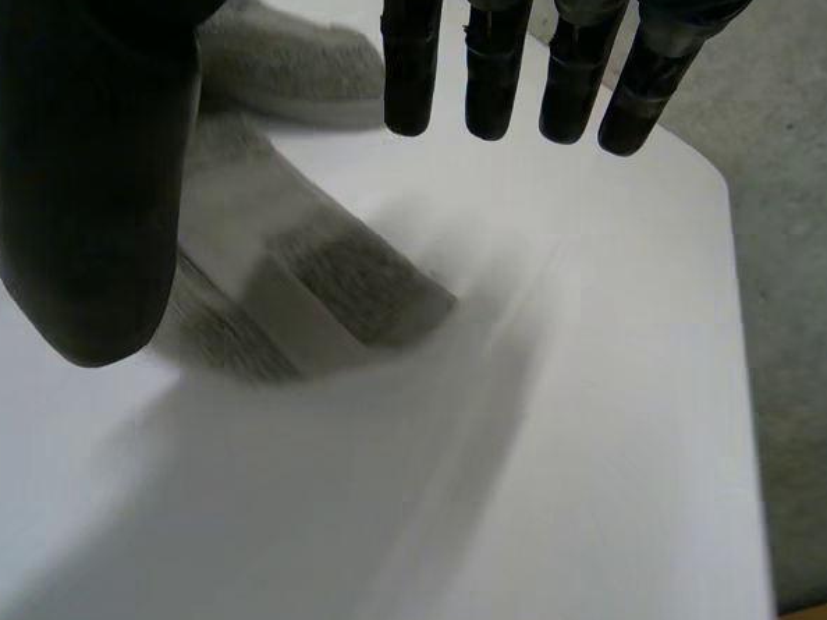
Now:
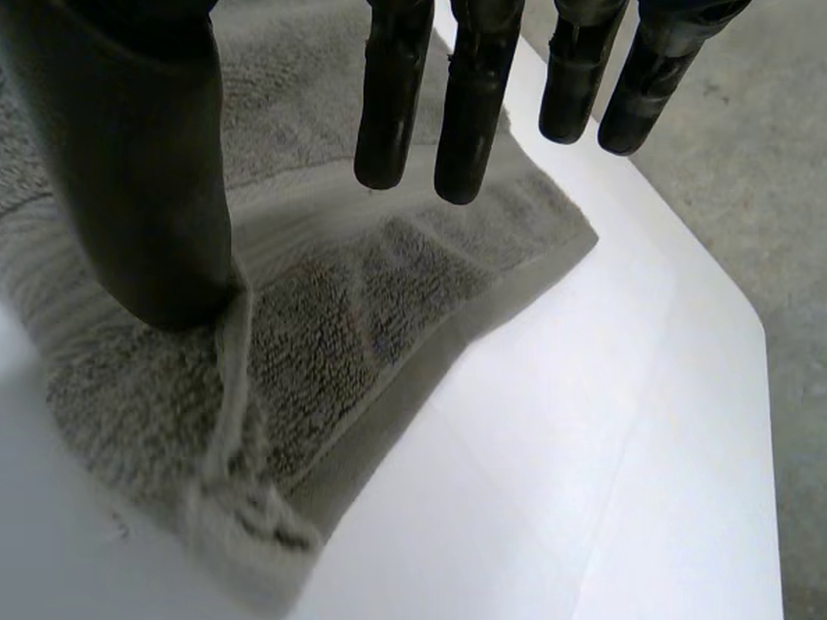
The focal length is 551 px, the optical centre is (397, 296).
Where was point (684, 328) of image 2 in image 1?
[614, 187]
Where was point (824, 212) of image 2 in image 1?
[755, 40]
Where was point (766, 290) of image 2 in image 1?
[720, 141]
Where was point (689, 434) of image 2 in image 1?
[622, 282]
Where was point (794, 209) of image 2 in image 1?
[724, 47]
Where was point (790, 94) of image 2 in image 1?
out of view
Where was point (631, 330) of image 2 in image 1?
[539, 194]
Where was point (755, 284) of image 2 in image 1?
[707, 139]
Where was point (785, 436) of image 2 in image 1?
[781, 288]
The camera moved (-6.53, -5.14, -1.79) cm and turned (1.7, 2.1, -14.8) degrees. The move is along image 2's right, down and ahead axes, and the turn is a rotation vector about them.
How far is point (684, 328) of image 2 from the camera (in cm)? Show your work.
Same point in image 1: (614, 187)
Lens distortion: small
With the camera's turn undone = (614, 187) rotated by (-1.7, -2.1, 14.8) degrees = (608, 260)
Disparity in x = 608 − 684 = -76 px
Pixels from centre = 608 − 397 = 211 px
Depth = (focal length × move right − pixels from centre × move ahead) ÷ disparity = (551 × (-6.53) − 211 × (-1.79)) ÷ (-76) = (-3598.03 − (-377.69)) ÷ (-76) = -3220.34 ÷ (-76) = 42.4 cm
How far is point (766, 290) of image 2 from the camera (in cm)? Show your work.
Same point in image 1: (720, 141)
Lens distortion: small
With the camera's turn undone = (720, 141) rotated by (-1.7, -2.1, 14.8) degrees = (718, 244)
Disparity in x = 718 − 766 = -48 px
Pixels from centre = 718 − 397 = 321 px
Depth = (focal length × move right − pixels from centre × move ahead) ÷ disparity = (551 × (-6.53) − 321 × (-1.79)) ÷ (-48) = (-3598.03 − (-574.59)) ÷ (-48) = -3023.44 ÷ (-48) = 63.0 cm
